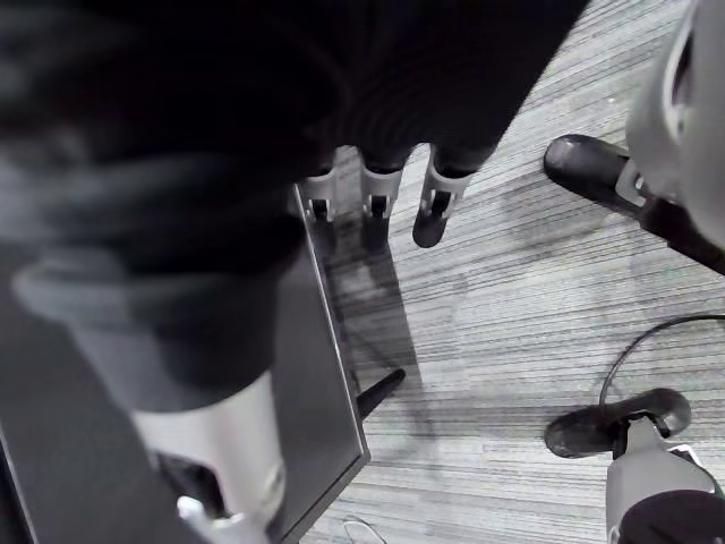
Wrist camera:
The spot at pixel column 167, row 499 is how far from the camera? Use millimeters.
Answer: 265
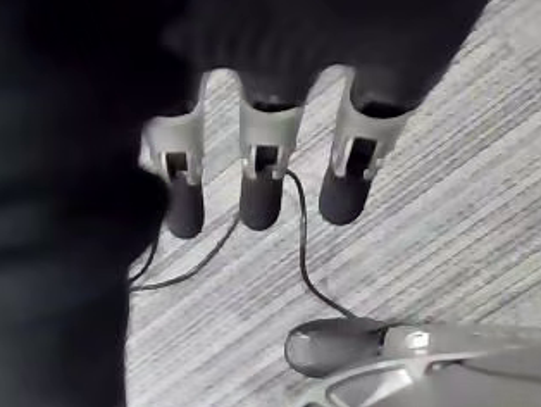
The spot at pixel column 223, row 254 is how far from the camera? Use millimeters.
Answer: 595
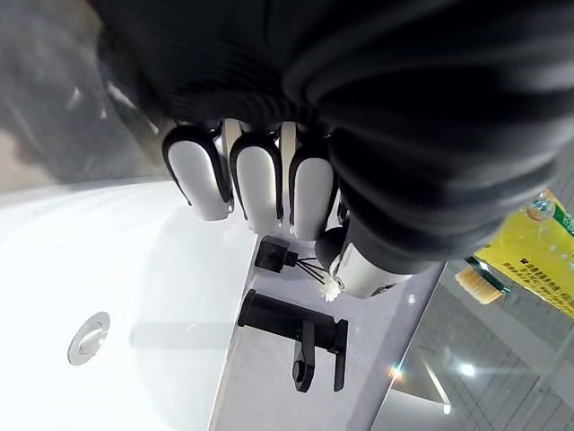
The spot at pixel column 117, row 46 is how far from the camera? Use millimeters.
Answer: 109
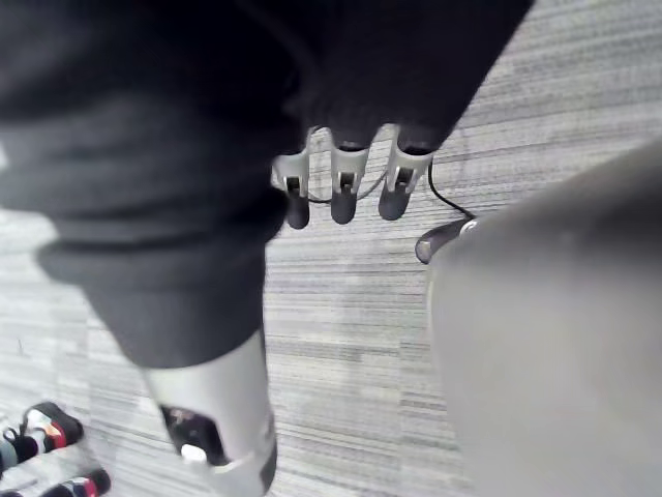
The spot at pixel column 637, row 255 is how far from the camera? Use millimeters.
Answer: 124
